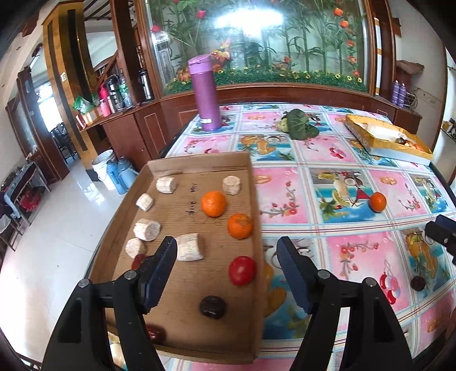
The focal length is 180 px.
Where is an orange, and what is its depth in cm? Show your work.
Pixel: (213, 201)
Edges: (214, 191), (214, 217)
Size in pixels = 217 − 191 = 26 px
Physical size ≈ 3.5 cm
Depth = focal length × physical size / size in pixels = 180 × 3.5 / 26 = 24.2 cm
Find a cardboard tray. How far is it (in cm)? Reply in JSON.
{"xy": [231, 339], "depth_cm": 12.9}
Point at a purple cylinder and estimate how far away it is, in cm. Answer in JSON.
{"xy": [200, 66], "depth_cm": 35.4}
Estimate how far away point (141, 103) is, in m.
1.263
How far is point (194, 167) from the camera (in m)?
0.325
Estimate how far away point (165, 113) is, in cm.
131.0
